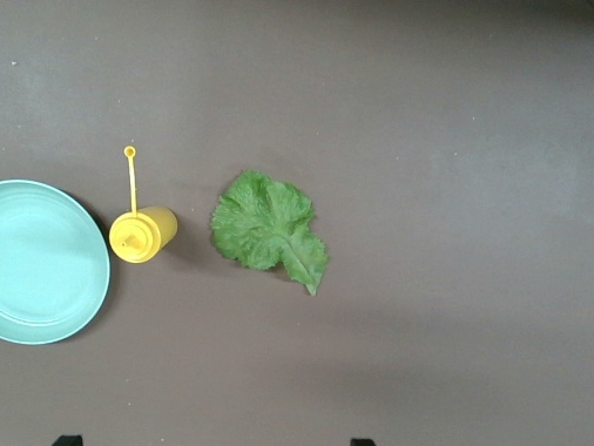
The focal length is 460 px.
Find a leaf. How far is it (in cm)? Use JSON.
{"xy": [262, 217], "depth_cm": 52.9}
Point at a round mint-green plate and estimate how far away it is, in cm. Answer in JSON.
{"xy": [25, 257], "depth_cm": 55.2}
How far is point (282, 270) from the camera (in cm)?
56.9
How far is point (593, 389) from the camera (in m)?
0.604
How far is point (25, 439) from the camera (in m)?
0.609
